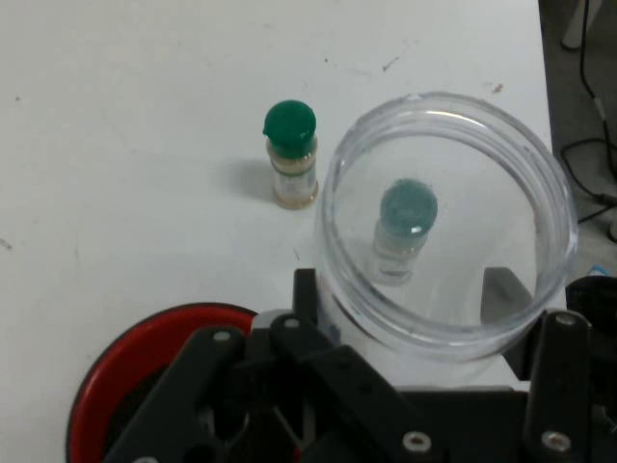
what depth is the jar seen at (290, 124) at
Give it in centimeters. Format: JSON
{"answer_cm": 40.1}
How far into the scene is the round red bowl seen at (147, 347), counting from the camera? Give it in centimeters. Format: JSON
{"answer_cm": 39.0}
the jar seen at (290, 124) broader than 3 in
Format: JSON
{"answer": false}
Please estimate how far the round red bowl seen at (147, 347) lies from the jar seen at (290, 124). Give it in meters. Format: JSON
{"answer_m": 0.179}
